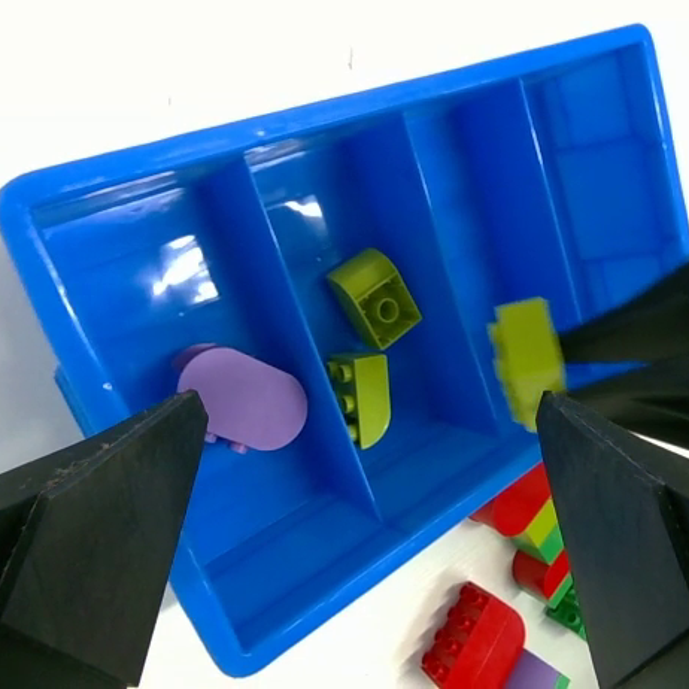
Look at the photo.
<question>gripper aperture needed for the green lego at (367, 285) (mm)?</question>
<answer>36 mm, roughly.</answer>
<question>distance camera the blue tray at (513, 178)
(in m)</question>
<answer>The depth is 0.343 m.</answer>
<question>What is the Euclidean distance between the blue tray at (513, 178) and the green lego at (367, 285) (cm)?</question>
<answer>Just about 11.2 cm.</answer>
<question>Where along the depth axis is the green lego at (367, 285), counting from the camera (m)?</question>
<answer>It's 0.310 m away.</answer>
